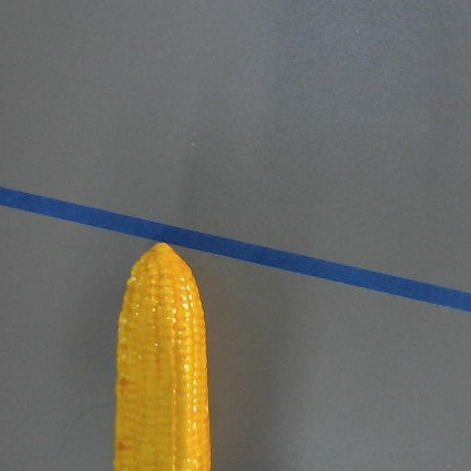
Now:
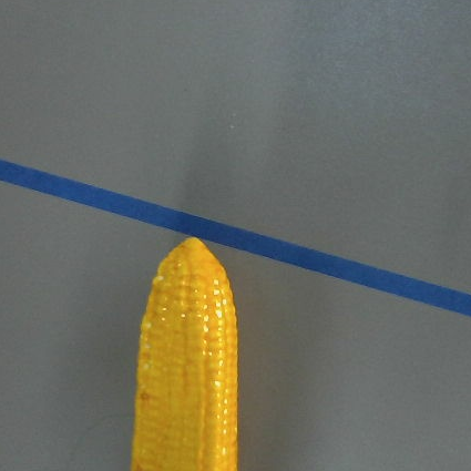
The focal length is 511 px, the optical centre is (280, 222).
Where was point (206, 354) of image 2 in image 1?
[175, 341]
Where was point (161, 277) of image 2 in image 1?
[134, 278]
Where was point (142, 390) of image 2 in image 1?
[121, 377]
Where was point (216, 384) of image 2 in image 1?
[185, 367]
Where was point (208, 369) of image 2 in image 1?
[178, 355]
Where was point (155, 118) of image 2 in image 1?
[124, 140]
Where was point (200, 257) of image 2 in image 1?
[167, 259]
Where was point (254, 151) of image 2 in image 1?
[212, 164]
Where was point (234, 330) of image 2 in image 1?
[201, 321]
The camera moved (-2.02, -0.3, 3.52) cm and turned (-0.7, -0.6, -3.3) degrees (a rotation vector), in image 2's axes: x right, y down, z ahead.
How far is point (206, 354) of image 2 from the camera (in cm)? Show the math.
In image 1: (175, 341)
Lens distortion: small
Without the rotation = (175, 341) rotated by (0.7, 0.6, 3.3) degrees = (174, 328)
Shift in x = 174 - 206 = -32 px
Pixels from centre = 174 - 280 = -106 px
Depth = (focal length * move right - pixels from centre * move ahead) / shift = (511 * (-2.02) - (-106) * 3.52) / (-32) = (-1032.22 - (-373.12)) / (-32) = -659.1 / (-32) = 20.6 cm
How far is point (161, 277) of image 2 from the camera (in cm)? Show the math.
In image 1: (134, 278)
Lens distortion: small
Without the rotation = (134, 278) rotated by (0.7, 0.6, 3.3) degrees = (137, 263)
Shift in x = 137 - 161 = -24 px
Pixels from centre = 137 - 280 = -143 px
Depth = (focal length * move right - pixels from centre * move ahead) / shift = (511 * (-2.02) - (-143) * 3.52) / (-24) = (-1032.22 - (-503.36)) / (-24) = -528.86 / (-24) = 22.0 cm
